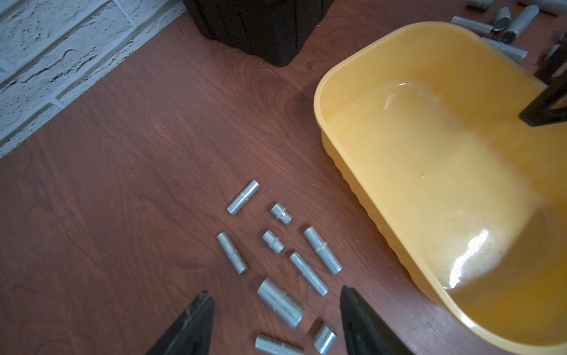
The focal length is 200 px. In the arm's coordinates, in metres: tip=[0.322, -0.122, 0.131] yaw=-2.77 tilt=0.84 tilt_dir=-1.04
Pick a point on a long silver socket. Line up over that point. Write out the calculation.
Long silver socket: pixel (270, 292)
Going straight down, the gripper lands at: (301, 276)
Error right in the picture ≈ -0.030 m
Error up in the picture ≈ -0.013 m
Picture right, in the arm's axes = (cos(yaw), sin(yaw)) = (cos(-2.77), sin(-2.77)) = (-0.932, -0.363)
Picture up, in the arm's axes = (-sin(yaw), cos(yaw)) = (0.363, -0.932)
Move = error right × picture right + error up × picture up = -0.030 × (-0.932, -0.363) + (-0.013) × (0.363, -0.932) = (0.023, 0.023) m
New position = tip + move = (0.322, -0.122) + (0.023, 0.023) = (0.345, -0.099) m
Distance to move = √(0.023² + 0.023²) = 0.033 m
Already lined up (within 0.02 m)? 0.033 ≥ 0.02, so no
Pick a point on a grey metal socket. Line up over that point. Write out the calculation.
Grey metal socket: pixel (316, 281)
Going straight down, the gripper lands at: (301, 276)
Error right in the picture ≈ 0.014 m
Error up in the picture ≈ -0.005 m
Picture right, in the arm's axes = (cos(yaw), sin(yaw)) = (cos(-2.77), sin(-2.77)) = (-0.932, -0.363)
Picture up, in the arm's axes = (-sin(yaw), cos(yaw)) = (0.363, -0.932)
Move = error right × picture right + error up × picture up = 0.014 × (-0.932, -0.363) + (-0.005) × (0.363, -0.932) = (-0.015, 0.000) m
New position = tip + move = (0.322, -0.122) + (-0.015, 0.000) = (0.307, -0.122) m
Distance to move = √((-0.015)² + 0.000²) = 0.015 m
Already lined up (within 0.02 m)? 0.015 < 0.02, so yes
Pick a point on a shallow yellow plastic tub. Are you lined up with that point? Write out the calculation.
Shallow yellow plastic tub: pixel (455, 176)
Going straight down, the gripper lands at: (301, 276)
Error right in the picture ≈ 0.167 m
Error up in the picture ≈ 0.090 m
Picture right, in the arm's axes = (cos(yaw), sin(yaw)) = (cos(-2.77), sin(-2.77)) = (-0.932, -0.363)
Picture up, in the arm's axes = (-sin(yaw), cos(yaw)) = (0.363, -0.932)
Move = error right × picture right + error up × picture up = 0.167 × (-0.932, -0.363) + 0.090 × (0.363, -0.932) = (-0.123, -0.145) m
New position = tip + move = (0.322, -0.122) + (-0.123, -0.145) = (0.199, -0.267) m
Distance to move = √((-0.123)² + (-0.145)²) = 0.190 m
Lined up (within 0.02 m)? 0.190 ≥ 0.02, so no
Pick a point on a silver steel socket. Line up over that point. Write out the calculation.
Silver steel socket: pixel (233, 254)
Going straight down, the gripper lands at: (301, 276)
Error right in the picture ≈ -0.073 m
Error up in the picture ≈ 0.020 m
Picture right, in the arm's axes = (cos(yaw), sin(yaw)) = (cos(-2.77), sin(-2.77)) = (-0.932, -0.363)
Picture up, in the arm's axes = (-sin(yaw), cos(yaw)) = (0.363, -0.932)
Move = error right × picture right + error up × picture up = -0.073 × (-0.932, -0.363) + 0.020 × (0.363, -0.932) = (0.075, 0.008) m
New position = tip + move = (0.322, -0.122) + (0.075, 0.008) = (0.397, -0.114) m
Distance to move = √(0.075² + 0.008²) = 0.075 m
Already lined up (within 0.02 m)? 0.075 ≥ 0.02, so no
